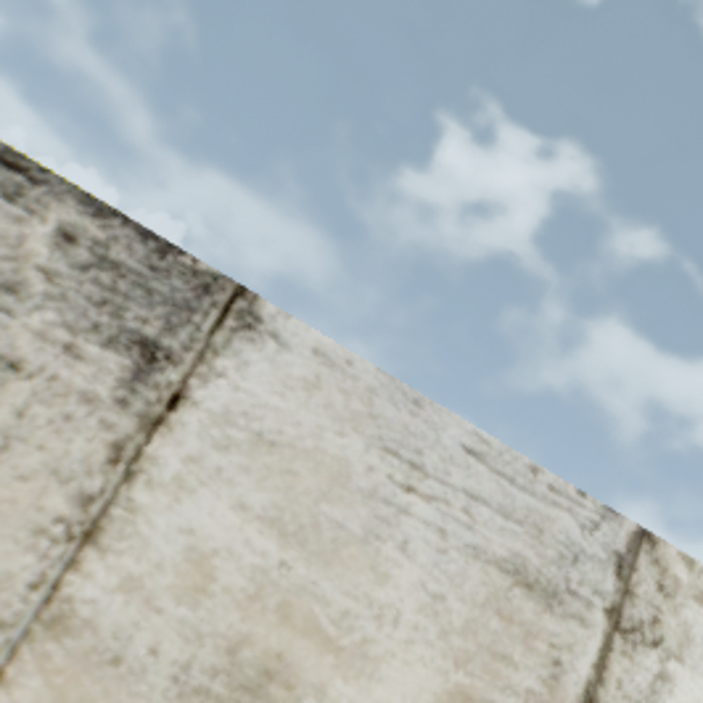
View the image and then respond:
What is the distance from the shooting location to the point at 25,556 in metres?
1.72

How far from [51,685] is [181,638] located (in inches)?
9.5

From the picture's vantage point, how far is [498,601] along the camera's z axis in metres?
1.96

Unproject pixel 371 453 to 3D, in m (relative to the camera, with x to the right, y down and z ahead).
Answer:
(0.06, 0.25, 2.00)

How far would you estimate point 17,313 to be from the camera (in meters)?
1.88

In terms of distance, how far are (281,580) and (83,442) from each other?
49 cm

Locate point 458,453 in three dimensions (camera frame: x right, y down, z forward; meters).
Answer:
(0.28, 0.26, 2.07)

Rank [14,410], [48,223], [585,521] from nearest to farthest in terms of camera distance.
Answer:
[14,410] < [48,223] < [585,521]

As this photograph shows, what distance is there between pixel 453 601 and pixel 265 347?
733 mm

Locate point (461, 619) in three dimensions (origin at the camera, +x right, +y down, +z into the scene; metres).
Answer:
(0.26, 0.64, 1.92)

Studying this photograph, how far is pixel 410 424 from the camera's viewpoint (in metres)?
2.06

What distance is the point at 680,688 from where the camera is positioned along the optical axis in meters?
2.02

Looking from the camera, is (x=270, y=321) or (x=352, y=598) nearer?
(x=352, y=598)

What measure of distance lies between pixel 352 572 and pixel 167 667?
0.43 metres

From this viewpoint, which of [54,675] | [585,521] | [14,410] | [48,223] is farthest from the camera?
[585,521]

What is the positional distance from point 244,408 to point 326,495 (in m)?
0.27

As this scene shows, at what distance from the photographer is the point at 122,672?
169 centimetres

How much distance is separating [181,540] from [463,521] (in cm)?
65

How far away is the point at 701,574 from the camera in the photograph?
2.16 m

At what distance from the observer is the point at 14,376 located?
184cm

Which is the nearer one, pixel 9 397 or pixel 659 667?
pixel 9 397

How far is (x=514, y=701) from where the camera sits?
6.18 ft
